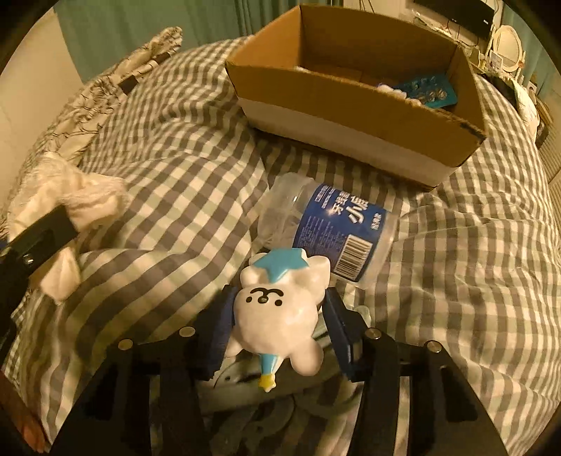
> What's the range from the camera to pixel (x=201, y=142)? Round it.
7 in
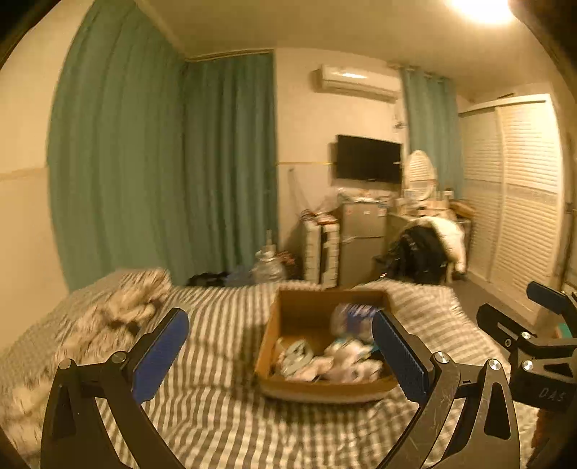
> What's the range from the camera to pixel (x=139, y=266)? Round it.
47 in
